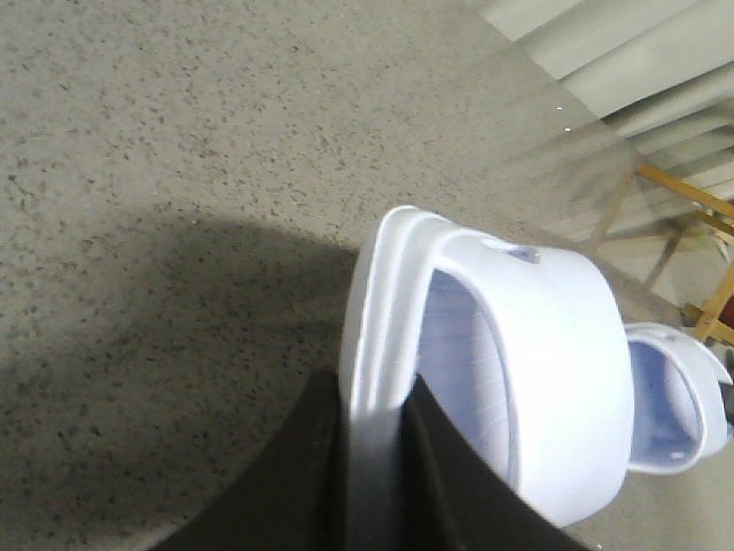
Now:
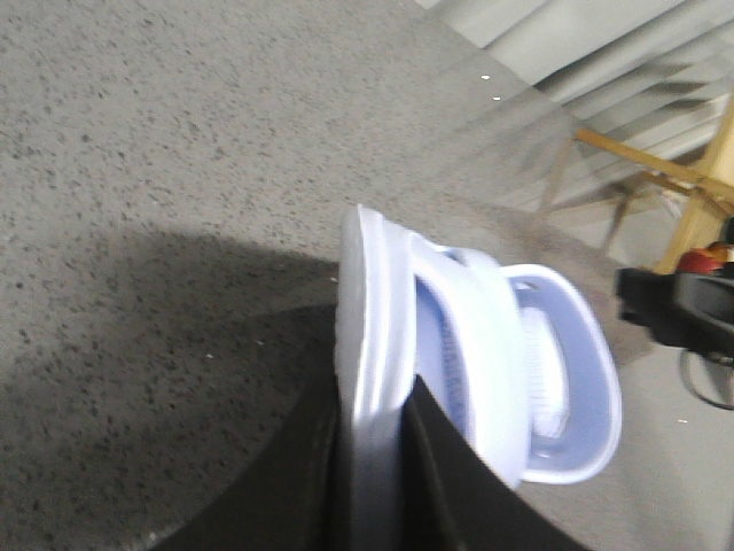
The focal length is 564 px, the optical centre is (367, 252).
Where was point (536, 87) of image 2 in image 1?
[603, 120]
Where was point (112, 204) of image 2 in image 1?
[259, 203]
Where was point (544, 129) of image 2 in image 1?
[606, 160]
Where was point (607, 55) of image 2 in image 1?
[678, 96]
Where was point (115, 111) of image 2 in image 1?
[265, 126]
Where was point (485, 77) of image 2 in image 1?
[559, 108]
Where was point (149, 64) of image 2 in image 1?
[291, 87]
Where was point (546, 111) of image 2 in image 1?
[610, 143]
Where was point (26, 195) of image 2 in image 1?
[204, 190]
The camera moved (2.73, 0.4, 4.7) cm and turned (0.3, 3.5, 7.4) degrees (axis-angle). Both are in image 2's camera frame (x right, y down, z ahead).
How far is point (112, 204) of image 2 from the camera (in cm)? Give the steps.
Match in image 1: (259, 203)
Lens distortion: small
With the camera's turn undone = (259, 203) rotated by (-0.3, -3.5, -7.4) degrees = (218, 222)
Parallax in x = 218 − 112 = 106 px
Pixels from centre = 218 − 367 = -149 px
Depth = (focal length × move right − pixels from centre × move ahead) / parallax = (564 × 2.73 − (-149) × 4.7) / 106 = (1539.72 − (-700.3)) / 106 = 2240.02 / 106 = 21.1 cm
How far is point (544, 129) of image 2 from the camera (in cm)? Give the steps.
Match in image 1: (606, 160)
Lens distortion: small
With the camera's turn undone = (606, 160) rotated by (-0.3, -3.5, -7.4) degrees = (553, 138)
Parallax in x = 553 − 544 = 9 px, too small to triangulate
Estimated depth ≈ 77.2 cm
